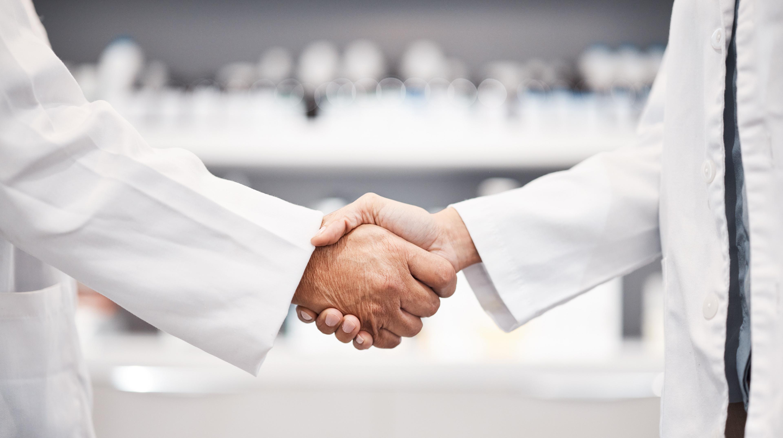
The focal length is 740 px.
depth of the lab coat cuff at column 492, row 264: 681 millimeters.
